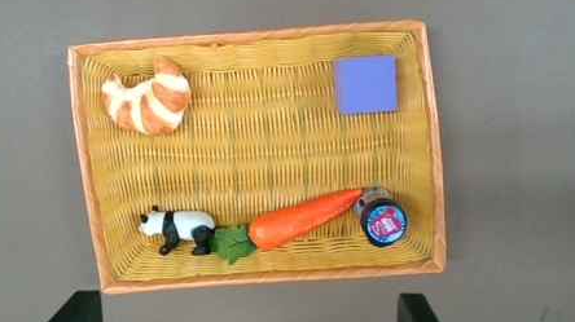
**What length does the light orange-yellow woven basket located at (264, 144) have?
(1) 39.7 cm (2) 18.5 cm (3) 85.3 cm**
1

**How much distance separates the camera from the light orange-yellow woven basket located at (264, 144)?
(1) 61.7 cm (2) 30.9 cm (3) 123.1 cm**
1

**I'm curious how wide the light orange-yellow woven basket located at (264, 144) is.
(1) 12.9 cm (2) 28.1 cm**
2

